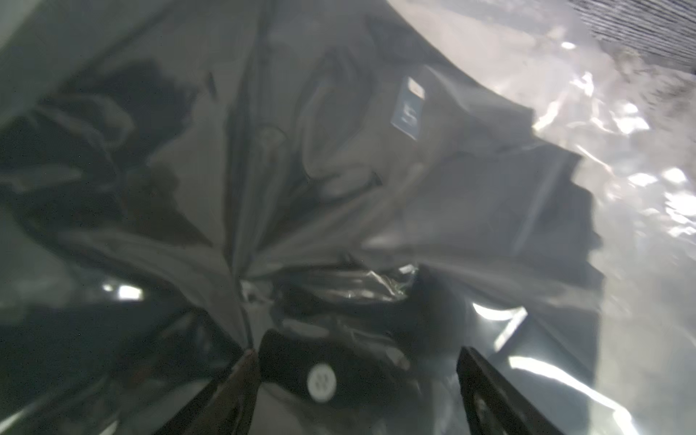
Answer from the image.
Between pixel (538, 25) and pixel (89, 73), the object deeper in the scene is pixel (538, 25).
